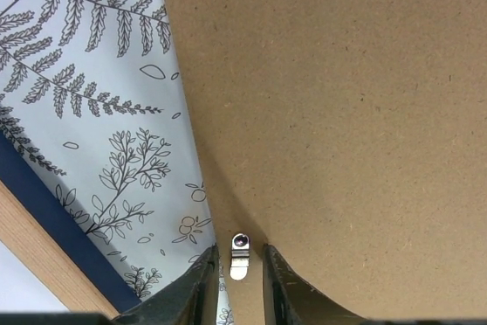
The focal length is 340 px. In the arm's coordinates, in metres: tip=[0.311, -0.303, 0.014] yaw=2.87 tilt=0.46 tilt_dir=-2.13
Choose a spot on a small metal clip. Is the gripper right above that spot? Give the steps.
Small metal clip: pixel (240, 243)
Spot straight below the gripper: (239, 252)
Error right in the image ≈ 0.001 m
Error up in the image ≈ 0.004 m
Image right, in the arm's axes = (cos(yaw), sin(yaw)) = (cos(2.87), sin(2.87)) = (-0.963, 0.268)
Image up, in the arm's axes = (-sin(yaw), cos(yaw)) = (-0.268, -0.963)
Move = error right × image right + error up × image up = 0.001 × (-0.963, 0.268) + 0.004 × (-0.268, -0.963) = (-0.002, -0.004) m
Target = tip + move = (0.311, -0.303) + (-0.002, -0.004) = (0.309, -0.307) m
Length of the move = √((-0.002)² + (-0.004)²) = 0.004 m
Lined up (within 0.02 m)? 0.004 < 0.02, so yes
